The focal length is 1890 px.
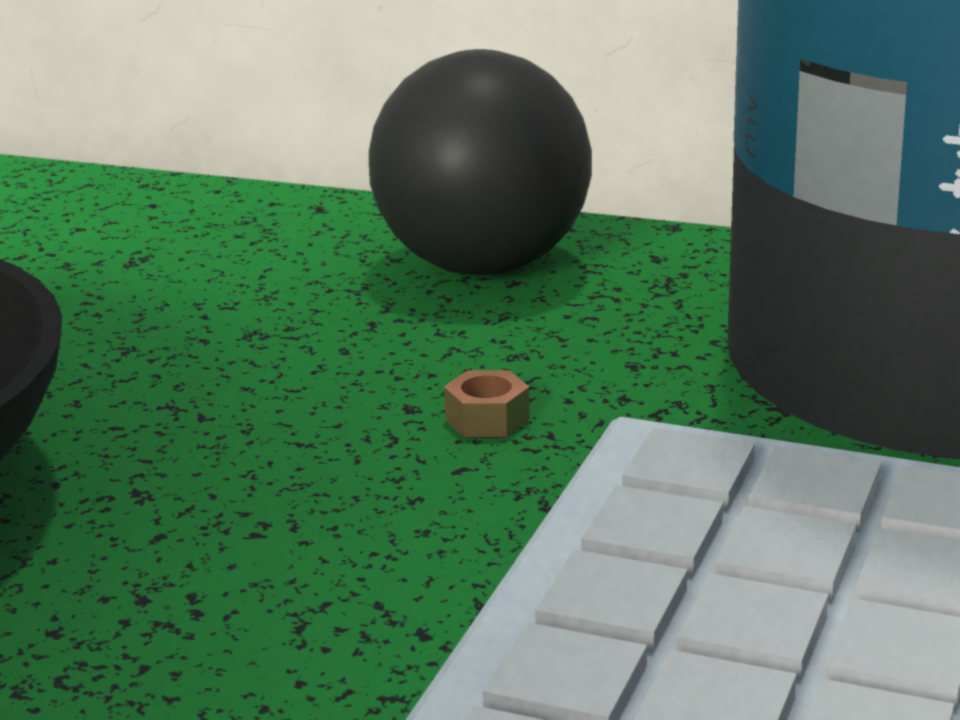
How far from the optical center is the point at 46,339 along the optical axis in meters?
0.30

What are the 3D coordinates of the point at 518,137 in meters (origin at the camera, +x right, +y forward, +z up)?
(0.007, 0.364, 0.043)

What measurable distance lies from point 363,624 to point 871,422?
98 millimetres

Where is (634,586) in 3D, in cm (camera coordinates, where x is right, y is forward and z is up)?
(2.0, 25.0, -3.0)

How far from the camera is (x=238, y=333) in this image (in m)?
0.37

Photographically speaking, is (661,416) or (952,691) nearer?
(952,691)

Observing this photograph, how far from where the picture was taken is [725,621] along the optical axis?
24.2 centimetres

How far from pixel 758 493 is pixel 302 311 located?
0.434 feet

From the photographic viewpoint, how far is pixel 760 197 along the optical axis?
0.33m

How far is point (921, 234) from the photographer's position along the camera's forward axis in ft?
0.99

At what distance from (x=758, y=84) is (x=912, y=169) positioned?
34 mm

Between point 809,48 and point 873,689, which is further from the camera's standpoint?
point 809,48

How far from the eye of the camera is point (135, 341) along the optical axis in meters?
0.37

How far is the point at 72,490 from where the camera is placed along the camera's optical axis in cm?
31.3

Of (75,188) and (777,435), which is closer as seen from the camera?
(777,435)

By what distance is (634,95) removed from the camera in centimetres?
77.9

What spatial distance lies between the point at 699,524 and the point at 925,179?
0.07 metres

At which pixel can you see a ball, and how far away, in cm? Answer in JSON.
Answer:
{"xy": [480, 162], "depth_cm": 36.3}
